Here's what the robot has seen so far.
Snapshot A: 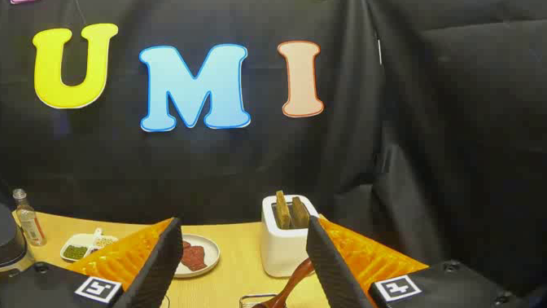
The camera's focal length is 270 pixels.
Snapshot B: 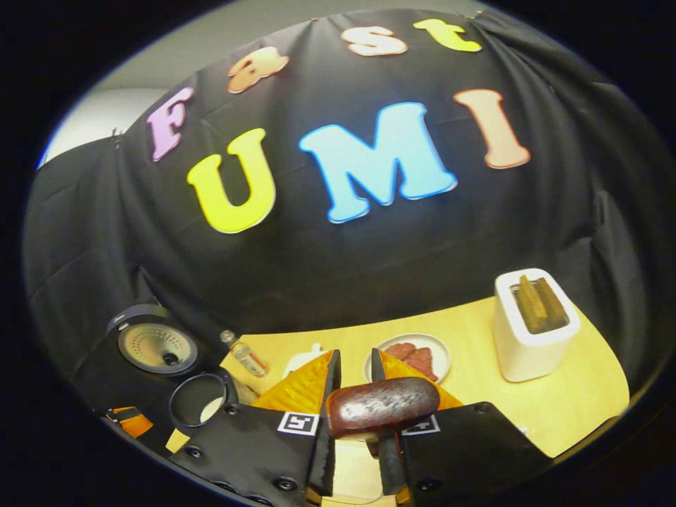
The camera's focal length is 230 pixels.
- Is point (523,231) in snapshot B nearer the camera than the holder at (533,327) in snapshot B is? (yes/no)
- no
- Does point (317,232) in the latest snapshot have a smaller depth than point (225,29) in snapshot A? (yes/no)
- yes
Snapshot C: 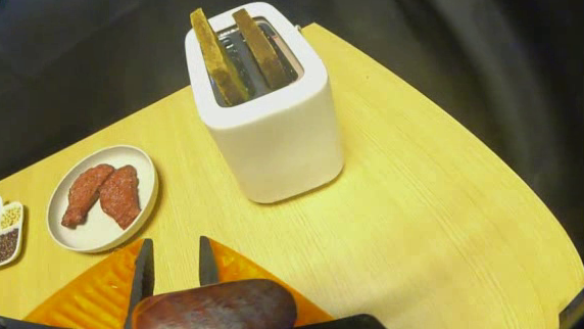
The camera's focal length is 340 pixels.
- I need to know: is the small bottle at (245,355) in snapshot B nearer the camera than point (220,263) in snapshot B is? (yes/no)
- yes
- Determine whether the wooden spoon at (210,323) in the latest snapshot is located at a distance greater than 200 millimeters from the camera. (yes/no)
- no
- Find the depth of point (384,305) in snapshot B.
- ~648 millimeters
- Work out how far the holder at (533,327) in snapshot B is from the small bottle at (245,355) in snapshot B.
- ~648 millimeters
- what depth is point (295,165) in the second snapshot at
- ~543 millimeters
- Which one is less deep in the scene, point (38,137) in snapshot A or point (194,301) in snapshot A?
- point (194,301) in snapshot A
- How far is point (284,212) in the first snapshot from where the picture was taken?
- ~516 millimeters
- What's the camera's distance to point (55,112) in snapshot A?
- ~593 millimeters
